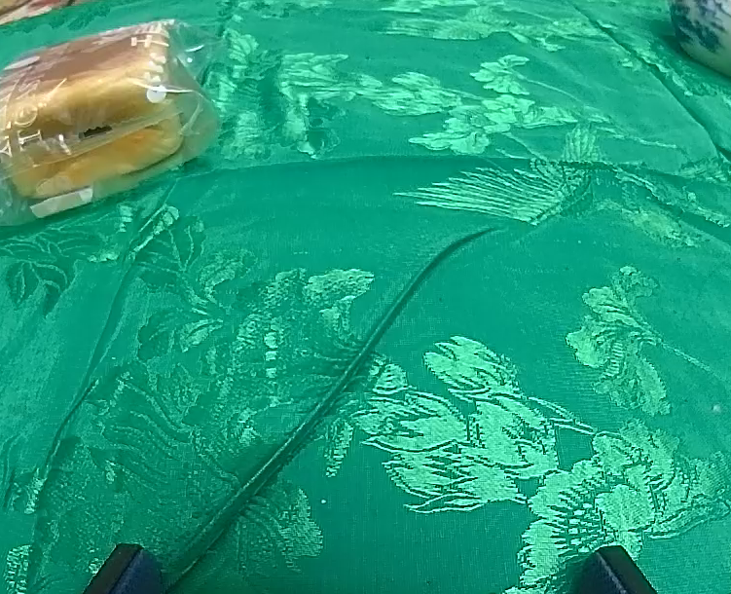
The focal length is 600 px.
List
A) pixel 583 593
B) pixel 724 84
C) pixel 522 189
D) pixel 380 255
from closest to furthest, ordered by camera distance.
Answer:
pixel 583 593 < pixel 380 255 < pixel 522 189 < pixel 724 84

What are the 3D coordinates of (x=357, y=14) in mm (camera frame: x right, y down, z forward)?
(-5, -184, 358)

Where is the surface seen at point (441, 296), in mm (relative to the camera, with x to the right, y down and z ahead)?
(21, 0, 165)

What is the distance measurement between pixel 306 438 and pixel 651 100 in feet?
0.833

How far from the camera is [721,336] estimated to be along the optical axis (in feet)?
0.509

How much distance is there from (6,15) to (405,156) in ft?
3.075

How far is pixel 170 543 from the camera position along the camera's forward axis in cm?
11.3

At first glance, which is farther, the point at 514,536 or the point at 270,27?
the point at 270,27

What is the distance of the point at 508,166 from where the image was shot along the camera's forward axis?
0.710 feet

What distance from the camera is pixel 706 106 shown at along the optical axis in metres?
0.278

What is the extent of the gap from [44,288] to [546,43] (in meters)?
0.298

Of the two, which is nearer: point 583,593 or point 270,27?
point 583,593

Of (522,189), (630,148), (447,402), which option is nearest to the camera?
(447,402)

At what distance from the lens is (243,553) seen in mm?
112

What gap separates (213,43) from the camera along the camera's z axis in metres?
0.320

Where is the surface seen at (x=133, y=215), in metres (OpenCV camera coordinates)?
(-0.080, -0.030, 0.198)

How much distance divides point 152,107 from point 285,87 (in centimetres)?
9.0

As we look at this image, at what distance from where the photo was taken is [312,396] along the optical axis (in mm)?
140

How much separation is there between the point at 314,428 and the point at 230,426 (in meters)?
0.020

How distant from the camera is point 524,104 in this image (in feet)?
0.847

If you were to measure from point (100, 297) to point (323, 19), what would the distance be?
25.7 cm

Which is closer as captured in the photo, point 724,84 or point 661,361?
point 661,361

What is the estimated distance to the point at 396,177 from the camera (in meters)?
0.209
